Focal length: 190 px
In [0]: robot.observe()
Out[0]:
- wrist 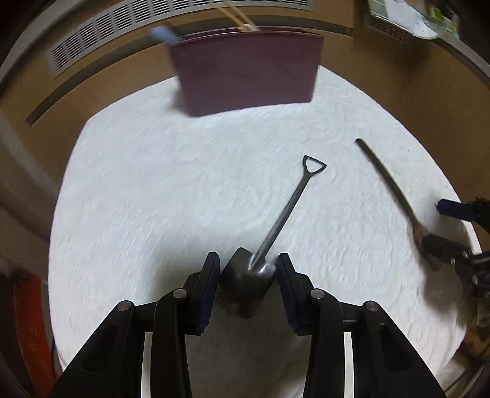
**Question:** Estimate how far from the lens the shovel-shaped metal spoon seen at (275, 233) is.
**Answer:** I'd estimate 138 mm.

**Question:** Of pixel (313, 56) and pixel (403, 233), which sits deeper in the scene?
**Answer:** Pixel (313, 56), I'd say.

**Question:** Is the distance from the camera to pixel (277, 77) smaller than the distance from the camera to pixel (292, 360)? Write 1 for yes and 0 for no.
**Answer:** 0

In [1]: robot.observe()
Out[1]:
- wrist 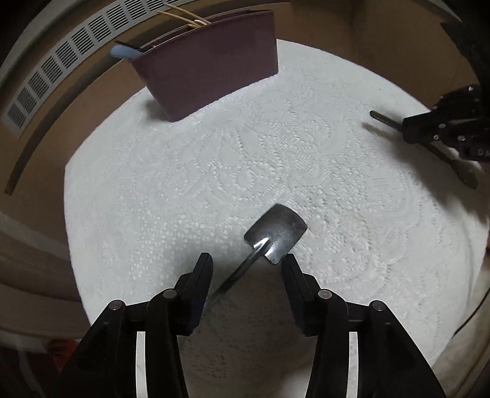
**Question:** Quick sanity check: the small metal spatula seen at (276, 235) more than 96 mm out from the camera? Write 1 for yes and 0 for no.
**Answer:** 1

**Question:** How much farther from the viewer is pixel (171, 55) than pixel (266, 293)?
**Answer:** Close to 29 mm.

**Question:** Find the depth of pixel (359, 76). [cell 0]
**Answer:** Depth: 453 mm.

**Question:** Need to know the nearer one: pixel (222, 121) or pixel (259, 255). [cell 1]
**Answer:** The closer one is pixel (259, 255).

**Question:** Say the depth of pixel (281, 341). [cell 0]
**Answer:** 96 mm from the camera.

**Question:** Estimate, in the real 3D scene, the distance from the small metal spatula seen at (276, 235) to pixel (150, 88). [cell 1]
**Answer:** 206 mm or so.

